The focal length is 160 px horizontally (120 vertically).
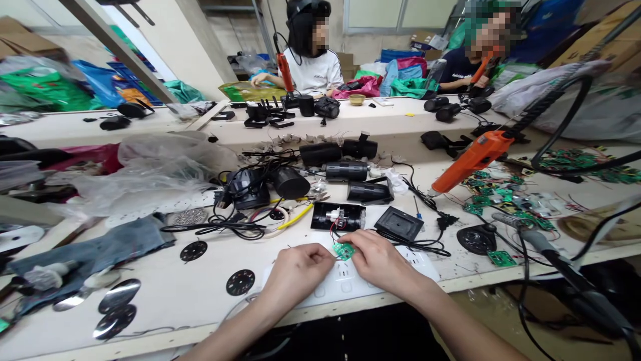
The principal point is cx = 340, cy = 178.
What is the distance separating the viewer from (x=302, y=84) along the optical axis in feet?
3.824

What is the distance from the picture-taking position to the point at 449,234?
34.7 centimetres

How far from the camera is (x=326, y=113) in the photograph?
74.9 centimetres

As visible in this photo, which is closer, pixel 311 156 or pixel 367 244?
pixel 367 244

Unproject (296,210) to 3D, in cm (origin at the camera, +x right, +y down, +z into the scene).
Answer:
(-10.8, 10.3, 38.7)

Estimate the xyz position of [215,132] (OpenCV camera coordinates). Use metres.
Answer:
(-0.533, -0.265, 0.675)

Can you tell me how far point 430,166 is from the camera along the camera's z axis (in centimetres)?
51.7

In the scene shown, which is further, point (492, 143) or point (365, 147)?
point (365, 147)

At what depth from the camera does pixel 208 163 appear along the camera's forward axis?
469 mm

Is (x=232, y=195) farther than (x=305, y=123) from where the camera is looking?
No

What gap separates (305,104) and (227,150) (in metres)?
0.486

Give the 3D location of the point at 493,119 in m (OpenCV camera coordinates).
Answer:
(0.778, -0.405, 0.810)

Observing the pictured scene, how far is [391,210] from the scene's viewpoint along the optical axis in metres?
0.351

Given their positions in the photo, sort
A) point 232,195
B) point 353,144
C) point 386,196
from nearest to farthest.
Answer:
point 232,195
point 386,196
point 353,144

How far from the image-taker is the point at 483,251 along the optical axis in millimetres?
317

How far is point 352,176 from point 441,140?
0.440m

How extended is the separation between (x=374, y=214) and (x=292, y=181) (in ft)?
0.699

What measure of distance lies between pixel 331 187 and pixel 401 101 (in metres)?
0.950

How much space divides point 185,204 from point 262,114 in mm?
608

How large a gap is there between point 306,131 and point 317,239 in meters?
0.566

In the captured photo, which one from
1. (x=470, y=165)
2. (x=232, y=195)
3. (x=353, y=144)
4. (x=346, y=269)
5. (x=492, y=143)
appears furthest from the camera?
(x=353, y=144)

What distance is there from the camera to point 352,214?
37.4 cm

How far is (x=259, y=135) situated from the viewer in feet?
2.208
